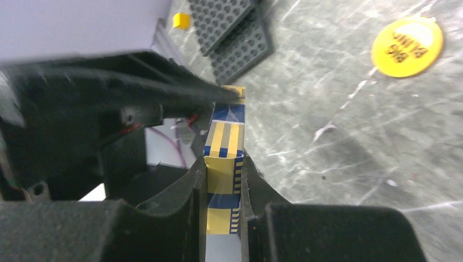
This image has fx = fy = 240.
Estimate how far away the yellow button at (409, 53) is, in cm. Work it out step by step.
Actual span ≈ 5.1 cm
Opposite edges: (398, 20), (416, 74)
Apparent span = sqrt((416 - 398)^2 + (74 - 20)^2) = 57 px
Depth = focal length * actual span / apparent span = 240 * 5.1 / 57 = 21.5 cm
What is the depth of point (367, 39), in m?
0.232
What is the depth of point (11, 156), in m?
0.107
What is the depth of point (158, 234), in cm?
4.7
